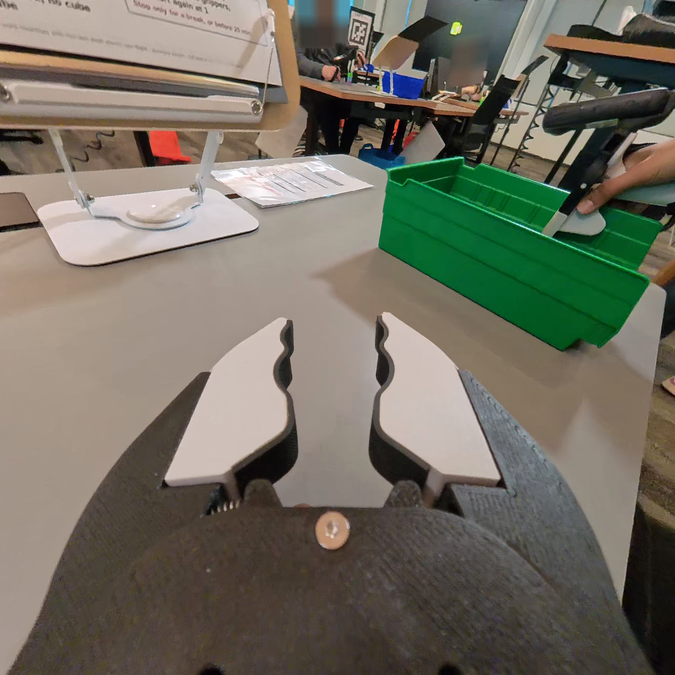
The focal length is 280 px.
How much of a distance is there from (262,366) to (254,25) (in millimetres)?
373

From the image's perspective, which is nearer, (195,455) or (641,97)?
(195,455)

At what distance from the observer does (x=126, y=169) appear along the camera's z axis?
47.8 cm

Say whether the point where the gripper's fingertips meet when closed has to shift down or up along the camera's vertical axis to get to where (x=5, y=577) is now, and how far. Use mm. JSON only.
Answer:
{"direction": "down", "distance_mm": 120}

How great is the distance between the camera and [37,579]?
0.429ft

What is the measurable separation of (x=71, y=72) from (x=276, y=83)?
0.597 feet

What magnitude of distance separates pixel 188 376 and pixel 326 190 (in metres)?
0.47

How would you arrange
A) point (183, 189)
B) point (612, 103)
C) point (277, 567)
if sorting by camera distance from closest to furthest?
point (277, 567) < point (612, 103) < point (183, 189)

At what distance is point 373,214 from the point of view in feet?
1.67

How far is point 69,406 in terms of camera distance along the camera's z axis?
0.620 feet

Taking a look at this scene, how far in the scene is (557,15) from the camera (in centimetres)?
471.6

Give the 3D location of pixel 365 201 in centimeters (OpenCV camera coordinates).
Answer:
(5.3, -26.3, 54.9)

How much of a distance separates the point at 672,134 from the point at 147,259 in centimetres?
740.6

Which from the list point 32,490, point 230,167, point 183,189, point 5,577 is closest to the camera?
point 5,577

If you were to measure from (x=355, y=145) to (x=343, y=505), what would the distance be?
191.75 inches

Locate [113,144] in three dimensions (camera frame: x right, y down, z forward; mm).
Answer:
(-2089, -1803, 2644)

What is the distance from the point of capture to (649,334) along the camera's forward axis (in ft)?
1.18

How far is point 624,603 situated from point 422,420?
0.29 meters

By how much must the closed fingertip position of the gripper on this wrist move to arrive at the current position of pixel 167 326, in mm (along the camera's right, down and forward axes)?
(-150, -1, 108)

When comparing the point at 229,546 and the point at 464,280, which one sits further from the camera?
the point at 464,280

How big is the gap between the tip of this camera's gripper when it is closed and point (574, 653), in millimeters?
123

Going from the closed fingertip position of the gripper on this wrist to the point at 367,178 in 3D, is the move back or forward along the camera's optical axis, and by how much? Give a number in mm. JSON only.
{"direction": "forward", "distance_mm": 513}

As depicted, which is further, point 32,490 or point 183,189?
point 183,189

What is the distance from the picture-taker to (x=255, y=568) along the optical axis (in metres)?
0.04

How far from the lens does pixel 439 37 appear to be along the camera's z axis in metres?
4.81

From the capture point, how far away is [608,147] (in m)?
0.34

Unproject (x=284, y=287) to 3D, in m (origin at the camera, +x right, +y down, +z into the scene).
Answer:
(-0.059, -0.056, 0.318)
